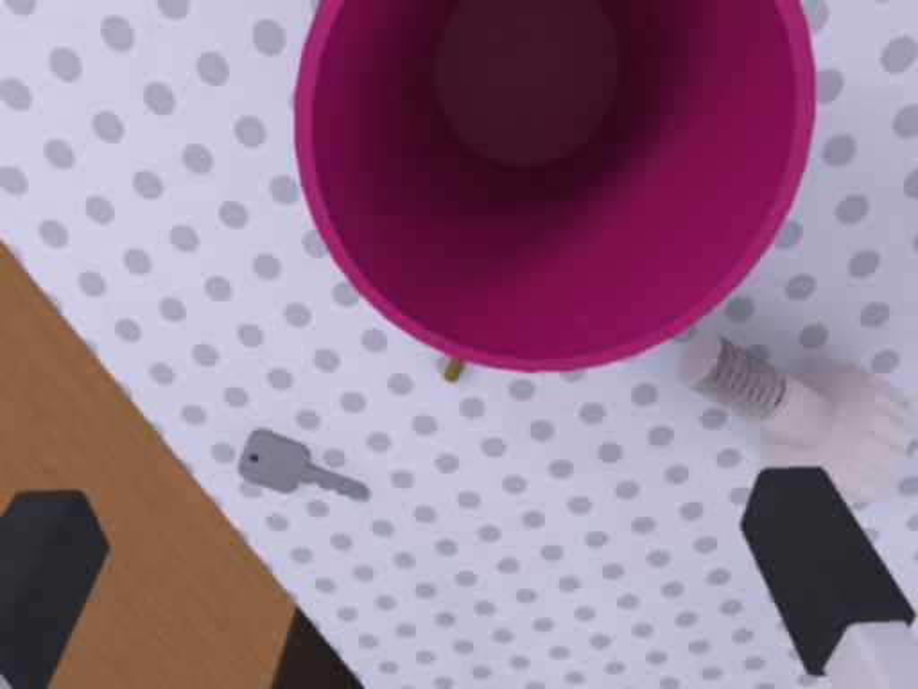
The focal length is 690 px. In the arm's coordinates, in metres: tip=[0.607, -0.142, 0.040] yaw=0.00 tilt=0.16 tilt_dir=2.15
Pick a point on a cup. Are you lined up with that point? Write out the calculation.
Cup: pixel (551, 164)
Where the gripper would land: (465, 219)
Gap right in the image ≈ 0.027 m
Gap up in the image ≈ 0.020 m
Image right, in the arm's axes = (cos(yaw), sin(yaw)) = (cos(0.00), sin(0.00)) = (1.000, 0.000)
Image up, in the arm's axes = (-sin(yaw), cos(yaw)) = (0.000, 1.000)
Move = gap right · image right + gap up · image up = 0.027 · (1.000, 0.000) + 0.020 · (0.000, 1.000) = (0.027, 0.020) m
Goal = tip + move = (0.607, -0.142) + (0.027, 0.020) = (0.634, -0.122) m
Distance to move = √(0.027² + 0.020²) = 0.034 m
Lined up (within 0.02 m)? 0.034 ≥ 0.02, so no
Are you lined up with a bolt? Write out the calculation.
Bolt: pixel (813, 424)
Where the gripper would land: (465, 219)
Gap right in the image ≈ 0.112 m
Gap up in the image ≈ -0.056 m
Image right, in the arm's axes = (cos(yaw), sin(yaw)) = (cos(0.00), sin(0.00)) = (1.000, 0.000)
Image up, in the arm's axes = (-sin(yaw), cos(yaw)) = (0.000, 1.000)
Move = gap right · image right + gap up · image up = 0.112 · (1.000, 0.000) + (-0.056) · (0.000, 1.000) = (0.112, -0.056) m
Goal = tip + move = (0.607, -0.142) + (0.112, -0.056) = (0.719, -0.198) m
Distance to move = √(0.112² + (-0.056)²) = 0.125 m
Lined up (within 0.02 m)? 0.125 ≥ 0.02, so no
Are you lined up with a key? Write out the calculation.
Key: pixel (289, 467)
Where the gripper would land: (465, 219)
Gap right in the image ≈ -0.071 m
Gap up in the image ≈ -0.102 m
Image right, in the arm's axes = (cos(yaw), sin(yaw)) = (cos(0.00), sin(0.00)) = (1.000, 0.000)
Image up, in the arm's axes = (-sin(yaw), cos(yaw)) = (0.000, 1.000)
Move = gap right · image right + gap up · image up = -0.071 · (1.000, 0.000) + (-0.102) · (0.000, 1.000) = (-0.071, -0.102) m
Goal = tip + move = (0.607, -0.142) + (-0.071, -0.102) = (0.536, -0.244) m
Distance to move = √((-0.071)² + (-0.102)²) = 0.124 m
Lined up (within 0.02 m)? 0.124 ≥ 0.02, so no
